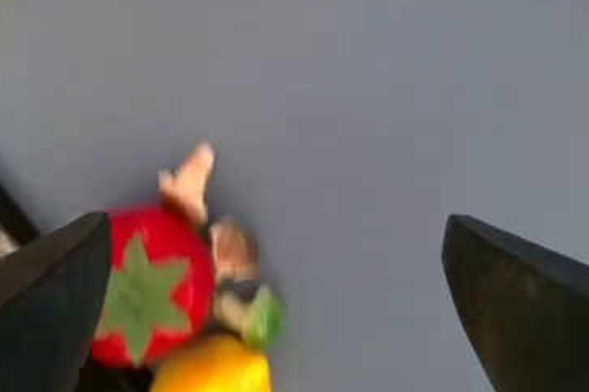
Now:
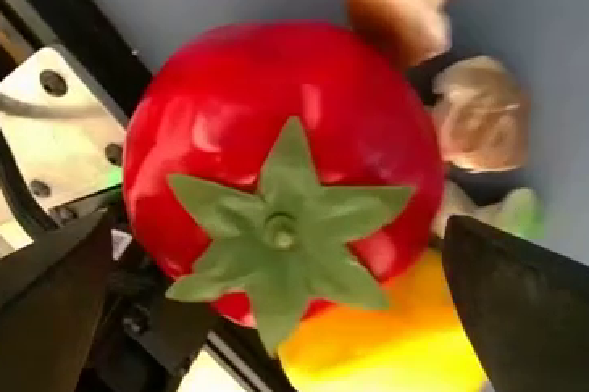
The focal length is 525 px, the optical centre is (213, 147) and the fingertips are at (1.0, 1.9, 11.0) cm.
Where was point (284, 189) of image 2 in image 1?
[135, 268]
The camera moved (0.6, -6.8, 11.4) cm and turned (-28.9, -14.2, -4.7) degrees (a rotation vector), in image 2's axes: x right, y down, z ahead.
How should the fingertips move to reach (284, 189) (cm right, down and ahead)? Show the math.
Match in image 1: (135, 268)
Lens distortion: small
With the camera's turn undone = (135, 268) rotated by (28.9, 14.2, 4.7) degrees = (270, -5)
Parallax in y = -5 − 189 = -194 px
Pixels from centre = -5 − 147 = -152 px
Depth = (focal length × move down − pixels from centre × move ahead) / parallax = (525 × (-6.8) − (-152) × 11.4) / (-194) = (-3570 − (-1732.8)) / (-194) = -1837.2 / (-194) = 9.5 cm
Right of the camera = (x − centre x) × depth / focal length = (284 − 213) × 9.5 / 525 = 1.3 cm
Down from the camera = (y − centre y) × depth / focal length = (189 − 147) × 9.5 / 525 = 0.8 cm
From the fingertips = (right, down, depth) − fingertips = (1.3, 0.8, 9.5) − (1.0, 1.9, 11.0) = (0.3, -1.1, -1.5) cm
Between the fingers? maybe
